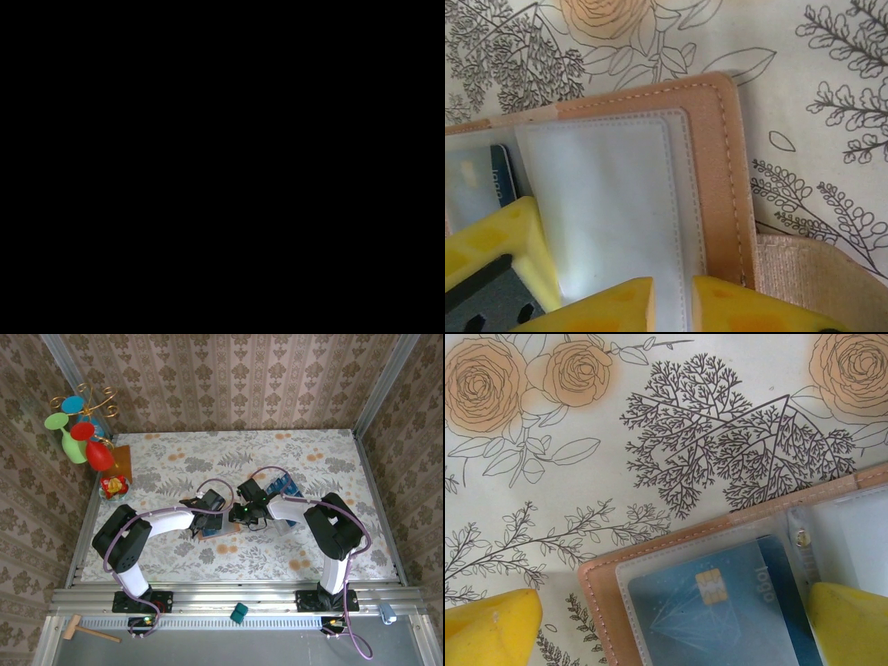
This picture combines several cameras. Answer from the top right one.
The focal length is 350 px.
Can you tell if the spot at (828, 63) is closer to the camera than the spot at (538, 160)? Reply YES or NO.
YES.
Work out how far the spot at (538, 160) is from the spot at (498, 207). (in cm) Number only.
3.1
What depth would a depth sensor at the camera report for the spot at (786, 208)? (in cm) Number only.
8.5
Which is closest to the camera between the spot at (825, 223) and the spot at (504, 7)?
spot at (825, 223)
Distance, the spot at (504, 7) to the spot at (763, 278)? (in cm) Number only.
12.3
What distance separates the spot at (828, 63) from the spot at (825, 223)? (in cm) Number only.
3.6
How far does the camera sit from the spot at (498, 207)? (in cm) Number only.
13.6
